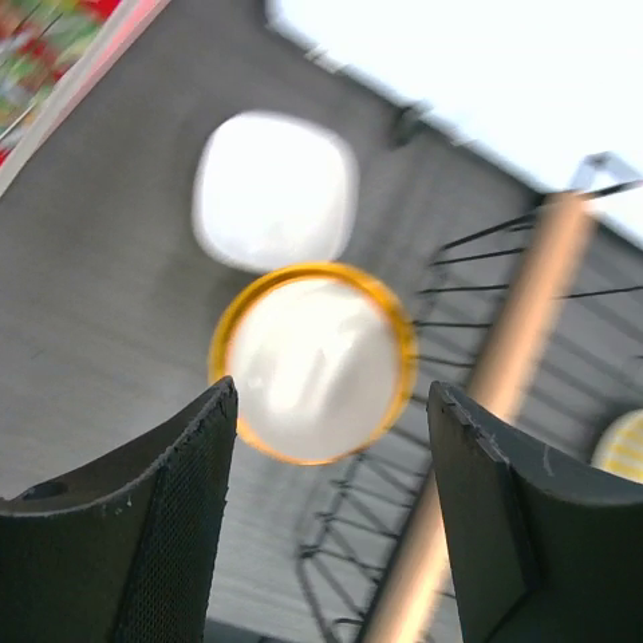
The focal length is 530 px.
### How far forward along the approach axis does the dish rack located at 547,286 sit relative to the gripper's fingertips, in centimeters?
8.5 centimeters

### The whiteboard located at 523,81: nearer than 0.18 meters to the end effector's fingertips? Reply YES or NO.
NO

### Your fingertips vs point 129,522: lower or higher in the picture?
higher

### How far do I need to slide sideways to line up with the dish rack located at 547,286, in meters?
0.095 meters right

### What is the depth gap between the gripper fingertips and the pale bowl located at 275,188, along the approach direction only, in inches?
9.0 inches

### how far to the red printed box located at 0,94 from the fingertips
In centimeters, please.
27.7 centimeters

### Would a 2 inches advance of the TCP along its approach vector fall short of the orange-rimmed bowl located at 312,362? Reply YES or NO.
YES

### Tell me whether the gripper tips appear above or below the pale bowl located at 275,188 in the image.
below

